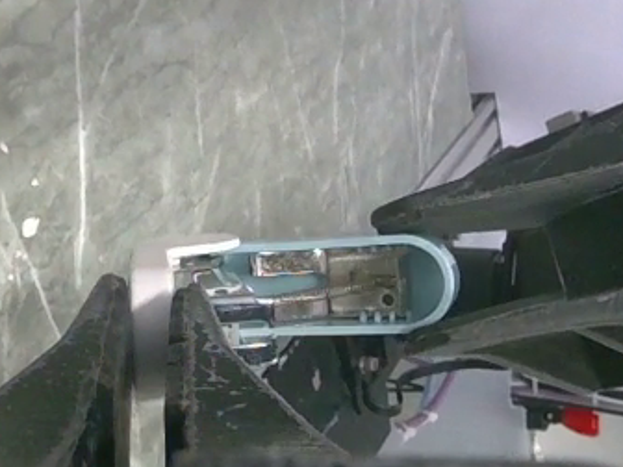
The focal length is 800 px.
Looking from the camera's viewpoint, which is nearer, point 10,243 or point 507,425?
point 10,243

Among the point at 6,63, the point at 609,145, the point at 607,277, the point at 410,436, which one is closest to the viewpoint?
the point at 609,145

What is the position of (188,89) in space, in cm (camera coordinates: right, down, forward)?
(-5.4, -6.2, 34.2)

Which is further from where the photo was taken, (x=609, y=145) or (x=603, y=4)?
(x=603, y=4)

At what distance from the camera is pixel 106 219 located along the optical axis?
0.972 ft

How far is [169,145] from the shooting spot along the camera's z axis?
0.330 meters

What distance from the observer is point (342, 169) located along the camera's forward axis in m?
0.485

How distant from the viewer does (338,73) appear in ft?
1.569

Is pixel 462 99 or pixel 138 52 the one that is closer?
pixel 138 52

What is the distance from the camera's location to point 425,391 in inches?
23.38

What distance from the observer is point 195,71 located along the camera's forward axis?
34.7 centimetres

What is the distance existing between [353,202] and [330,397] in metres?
0.118

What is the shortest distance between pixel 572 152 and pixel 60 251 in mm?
172

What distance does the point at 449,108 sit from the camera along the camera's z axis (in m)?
0.667

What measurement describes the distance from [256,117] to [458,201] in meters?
0.223

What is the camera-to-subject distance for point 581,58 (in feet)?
2.396

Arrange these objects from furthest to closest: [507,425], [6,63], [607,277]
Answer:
1. [507,425]
2. [6,63]
3. [607,277]

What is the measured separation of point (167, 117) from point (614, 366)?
0.192 m

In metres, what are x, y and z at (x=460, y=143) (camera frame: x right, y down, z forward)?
(0.122, -0.076, 0.693)

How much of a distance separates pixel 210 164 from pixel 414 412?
29.6 centimetres

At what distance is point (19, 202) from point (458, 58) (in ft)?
1.642

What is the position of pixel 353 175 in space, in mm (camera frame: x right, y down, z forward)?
(24, -36, 499)

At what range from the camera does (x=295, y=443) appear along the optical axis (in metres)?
0.078
